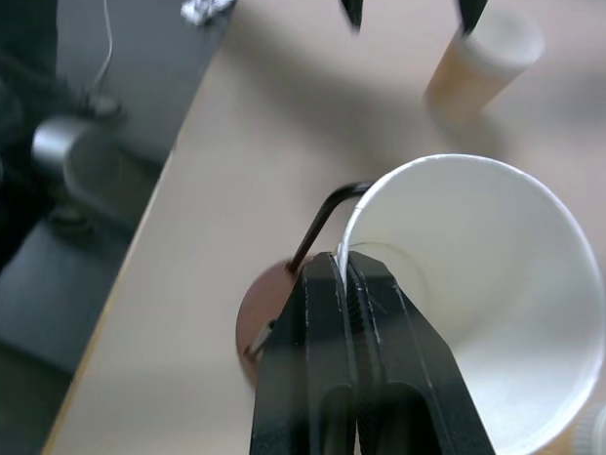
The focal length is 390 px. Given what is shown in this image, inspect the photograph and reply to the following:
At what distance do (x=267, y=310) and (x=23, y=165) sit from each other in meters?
0.313

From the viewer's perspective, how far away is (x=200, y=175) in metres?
0.290

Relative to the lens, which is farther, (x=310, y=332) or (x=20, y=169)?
(x=20, y=169)

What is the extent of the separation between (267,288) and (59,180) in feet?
0.921

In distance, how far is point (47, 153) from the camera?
0.391 meters

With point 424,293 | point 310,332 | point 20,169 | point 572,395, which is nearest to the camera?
point 310,332

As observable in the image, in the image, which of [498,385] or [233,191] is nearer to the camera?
[498,385]

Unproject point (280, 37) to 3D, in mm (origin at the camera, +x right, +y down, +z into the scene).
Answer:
(-21, -182, 367)

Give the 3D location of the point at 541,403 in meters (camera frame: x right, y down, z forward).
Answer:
(0.057, 0.042, 0.091)

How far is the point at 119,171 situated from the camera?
0.443m

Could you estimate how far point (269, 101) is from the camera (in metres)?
0.331

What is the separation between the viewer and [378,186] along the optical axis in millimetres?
88

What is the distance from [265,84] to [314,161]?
8.7 cm

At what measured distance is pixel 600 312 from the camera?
0.298 feet

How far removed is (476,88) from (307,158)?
167 millimetres

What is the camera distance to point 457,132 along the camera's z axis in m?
0.369

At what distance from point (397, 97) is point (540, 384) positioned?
32.0cm

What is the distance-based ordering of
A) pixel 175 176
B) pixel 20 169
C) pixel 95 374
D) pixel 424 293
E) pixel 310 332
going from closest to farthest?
pixel 310 332 < pixel 424 293 < pixel 95 374 < pixel 175 176 < pixel 20 169

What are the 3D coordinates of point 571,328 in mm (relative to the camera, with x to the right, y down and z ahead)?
(67, 25, 96)

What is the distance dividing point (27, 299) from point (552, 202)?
1063 mm

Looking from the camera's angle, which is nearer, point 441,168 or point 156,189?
point 441,168

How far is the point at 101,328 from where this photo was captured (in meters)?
0.235

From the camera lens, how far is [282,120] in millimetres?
325
